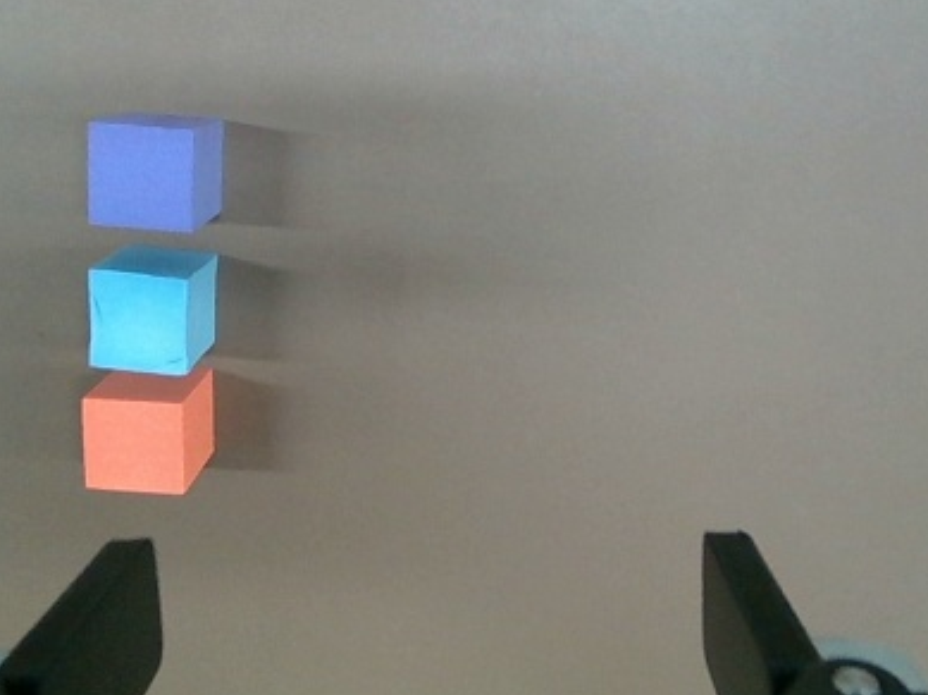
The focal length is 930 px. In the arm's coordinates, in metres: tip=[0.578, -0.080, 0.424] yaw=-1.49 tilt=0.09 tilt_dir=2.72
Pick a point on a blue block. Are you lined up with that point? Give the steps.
Blue block: at (149, 292)
Spot straight below the gripper: (497, 178)
Offset right in the picture ≈ -0.203 m
Offset up in the picture ≈ -0.057 m
Picture right, in the arm's axes = (cos(yaw), sin(yaw)) = (cos(-1.49), sin(-1.49)) = (0.081, -0.997)
Picture up, in the arm's axes = (-sin(yaw), cos(yaw)) = (0.997, 0.081)
Move = offset right × picture right + offset up × picture up = -0.203 × (0.081, -0.997) + (-0.057) × (0.997, 0.081) = (-0.073, 0.198) m
New position = tip + move = (0.578, -0.080) + (-0.073, 0.198) = (0.505, 0.118) m
Length of the move = √((-0.073)² + 0.198²) = 0.211 m
Lined up (within 0.02 m)? 0.211 ≥ 0.02, so no
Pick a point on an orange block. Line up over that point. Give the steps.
Orange block: at (149, 426)
Spot straight below the gripper: (497, 178)
Offset right in the picture ≈ -0.211 m
Offset up in the picture ≈ -0.140 m
Picture right, in the arm's axes = (cos(yaw), sin(yaw)) = (cos(-1.49), sin(-1.49)) = (0.081, -0.997)
Picture up, in the arm's axes = (-sin(yaw), cos(yaw)) = (0.997, 0.081)
Move = offset right × picture right + offset up × picture up = -0.211 × (0.081, -0.997) + (-0.140) × (0.997, 0.081) = (-0.157, 0.199) m
New position = tip + move = (0.578, -0.080) + (-0.157, 0.199) = (0.421, 0.119) m
Length of the move = √((-0.157)² + 0.199²) = 0.253 m
Lined up before the move (within 0.02 m)? 0.253 ≥ 0.02, so no
